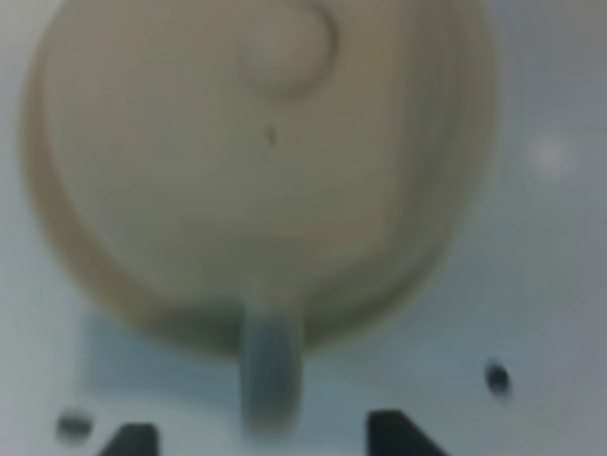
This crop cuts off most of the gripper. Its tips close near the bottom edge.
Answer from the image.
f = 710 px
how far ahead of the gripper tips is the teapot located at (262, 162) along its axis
9.4 centimetres.
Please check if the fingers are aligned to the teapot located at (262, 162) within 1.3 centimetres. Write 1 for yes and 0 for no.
0
